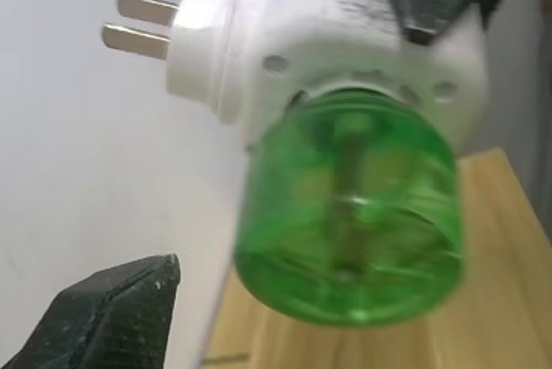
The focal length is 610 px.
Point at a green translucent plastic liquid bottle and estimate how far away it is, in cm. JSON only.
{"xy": [350, 224], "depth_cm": 10.5}
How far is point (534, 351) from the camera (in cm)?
39.9
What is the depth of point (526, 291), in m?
0.452
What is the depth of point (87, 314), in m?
0.073
